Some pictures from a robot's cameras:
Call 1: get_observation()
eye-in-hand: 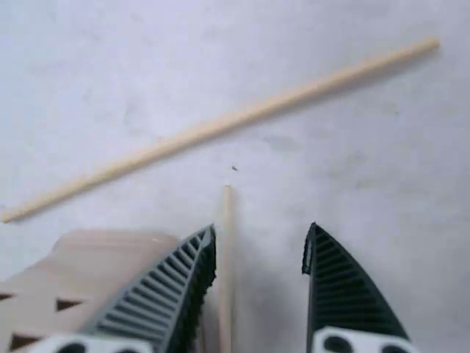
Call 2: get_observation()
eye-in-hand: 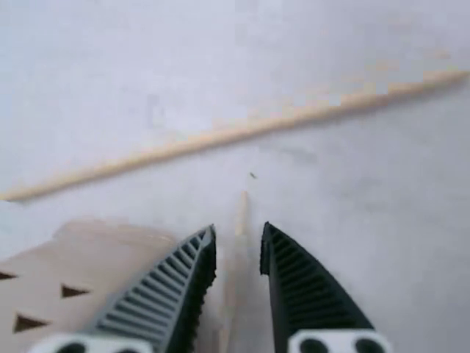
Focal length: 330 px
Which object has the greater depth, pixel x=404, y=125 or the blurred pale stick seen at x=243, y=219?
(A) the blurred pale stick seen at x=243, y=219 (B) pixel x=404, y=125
(A)
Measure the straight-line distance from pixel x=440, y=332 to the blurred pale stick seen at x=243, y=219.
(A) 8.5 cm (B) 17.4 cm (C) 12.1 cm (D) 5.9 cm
(A)
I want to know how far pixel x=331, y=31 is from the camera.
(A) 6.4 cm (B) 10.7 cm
(B)
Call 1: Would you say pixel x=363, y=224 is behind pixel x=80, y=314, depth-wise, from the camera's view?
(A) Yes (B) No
(A)
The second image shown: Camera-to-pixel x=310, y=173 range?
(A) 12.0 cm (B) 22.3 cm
(A)
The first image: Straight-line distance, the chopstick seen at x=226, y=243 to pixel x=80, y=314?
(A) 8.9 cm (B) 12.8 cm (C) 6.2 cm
(C)
